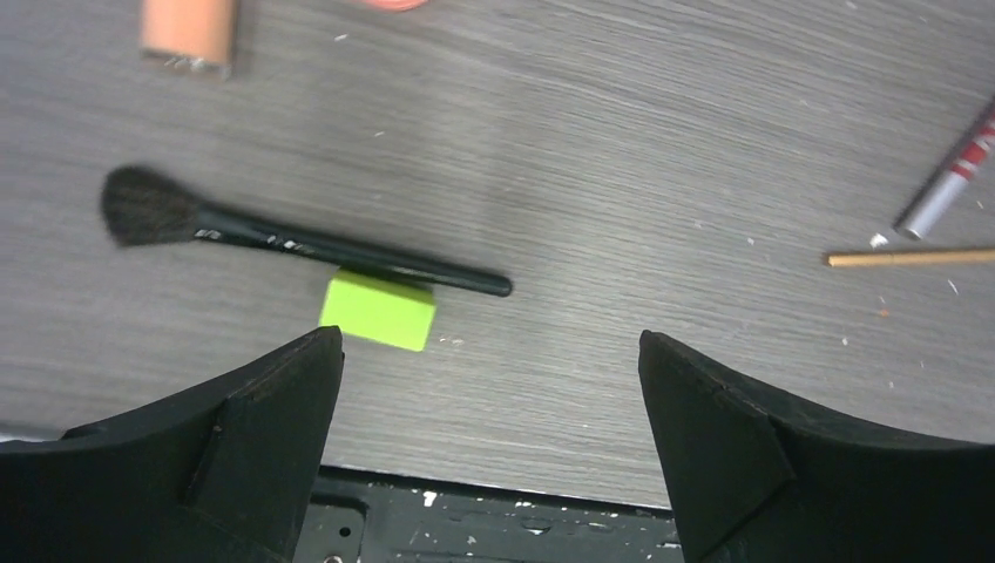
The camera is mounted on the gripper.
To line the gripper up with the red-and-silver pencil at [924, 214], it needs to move 24.6 cm right.
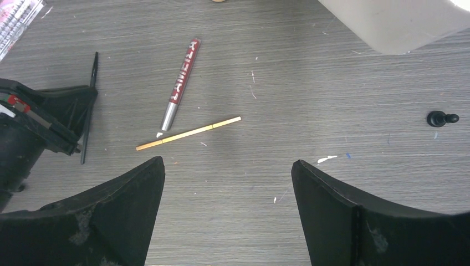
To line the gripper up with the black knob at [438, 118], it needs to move 26.4 cm right.
